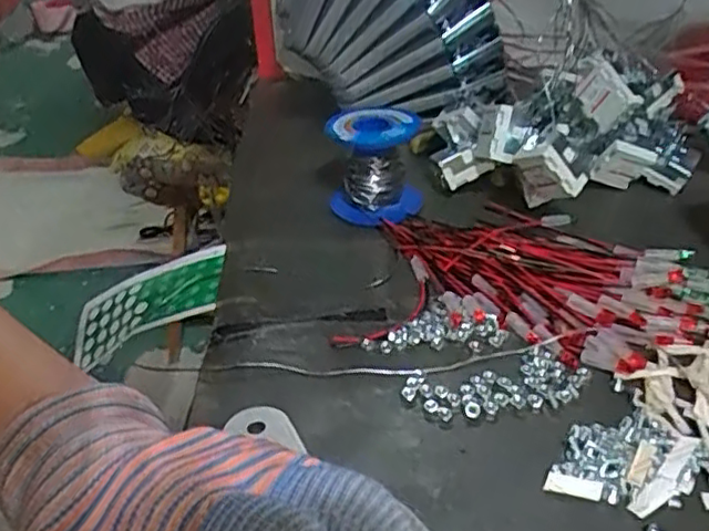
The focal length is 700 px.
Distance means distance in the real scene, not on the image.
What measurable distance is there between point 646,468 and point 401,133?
9.85 inches

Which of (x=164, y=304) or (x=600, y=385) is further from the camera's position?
(x=164, y=304)

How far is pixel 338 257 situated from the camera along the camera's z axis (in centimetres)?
45.2

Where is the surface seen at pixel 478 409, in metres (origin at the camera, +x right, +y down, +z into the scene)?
(0.057, 0.066, 0.321)

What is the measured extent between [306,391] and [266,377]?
0.023m

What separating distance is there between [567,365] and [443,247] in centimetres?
11.9

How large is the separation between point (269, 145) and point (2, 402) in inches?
16.84

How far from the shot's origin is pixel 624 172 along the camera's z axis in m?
0.487

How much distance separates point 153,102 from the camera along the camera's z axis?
88.6cm

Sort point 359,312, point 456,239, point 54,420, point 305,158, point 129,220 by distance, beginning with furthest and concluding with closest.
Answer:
point 129,220 → point 305,158 → point 456,239 → point 359,312 → point 54,420

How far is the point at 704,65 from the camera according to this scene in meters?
0.637

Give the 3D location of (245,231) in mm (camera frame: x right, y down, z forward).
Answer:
(-72, -22, 460)

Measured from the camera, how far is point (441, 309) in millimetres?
379

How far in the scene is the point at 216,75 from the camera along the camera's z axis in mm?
815

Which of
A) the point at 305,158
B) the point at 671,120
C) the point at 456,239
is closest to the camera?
the point at 456,239

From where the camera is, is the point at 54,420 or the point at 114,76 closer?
the point at 54,420

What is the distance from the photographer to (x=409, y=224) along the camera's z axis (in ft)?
1.510

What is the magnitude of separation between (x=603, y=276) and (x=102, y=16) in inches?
38.54

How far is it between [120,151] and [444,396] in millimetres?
1030

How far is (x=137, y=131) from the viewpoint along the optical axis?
1.192 meters

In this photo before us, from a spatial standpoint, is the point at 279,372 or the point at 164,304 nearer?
the point at 279,372

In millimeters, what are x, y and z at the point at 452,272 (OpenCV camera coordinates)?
(58, 4, 412)

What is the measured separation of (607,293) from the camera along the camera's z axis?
1.230 feet
